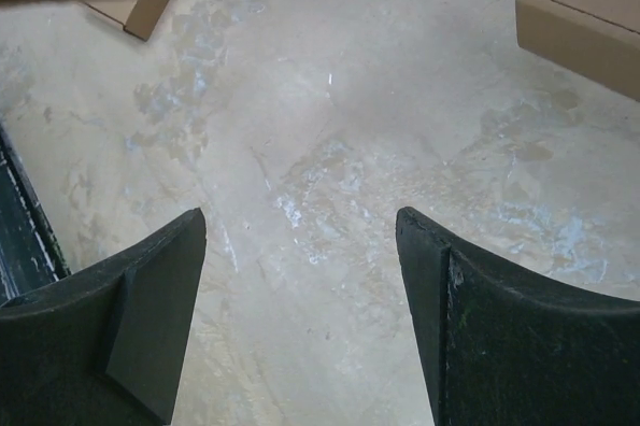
Q: left or right of the gripper, the box at (579, 5)?
A: right
Q: what's the forward distance to the box at (579, 5) from the fingertips along the gripper's axis
Report lengths in centimeters.
A: 11.7
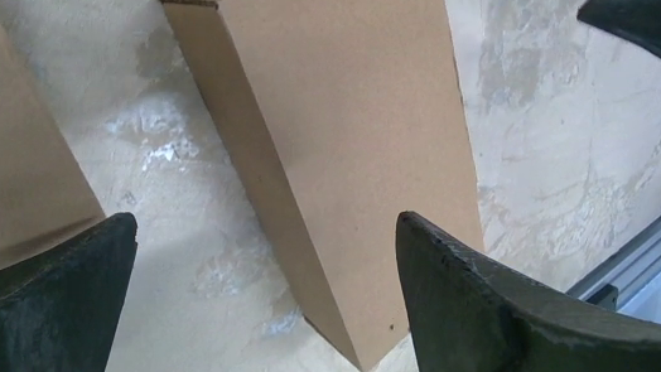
Q: left or right of the gripper, the box at (315, 39)?
A: right
Q: what's the forward distance to the box at (315, 39) from the fingertips along the gripper's axis
Report lengths in centimeters.
A: 5.8
